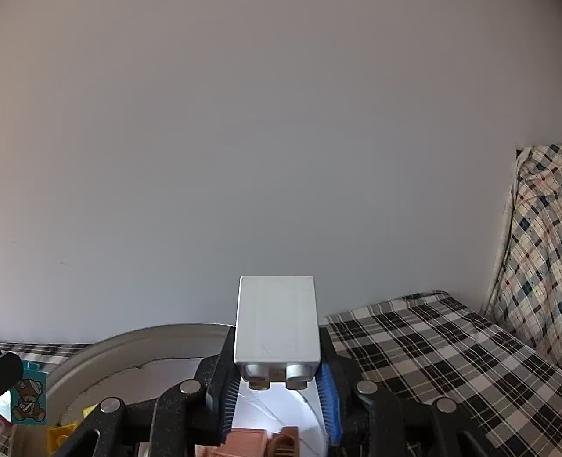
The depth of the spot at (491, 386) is 186 millimetres.
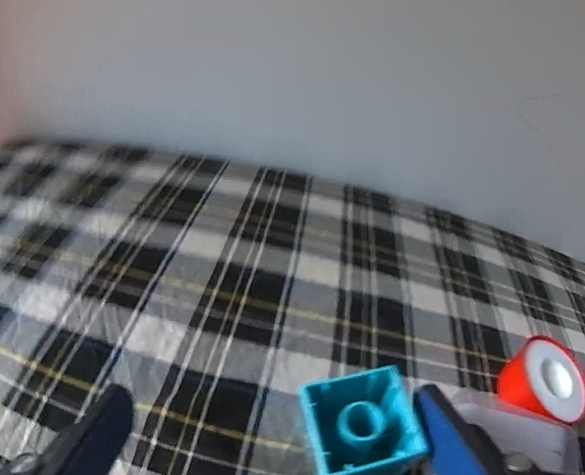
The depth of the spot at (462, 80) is 233 millimetres.
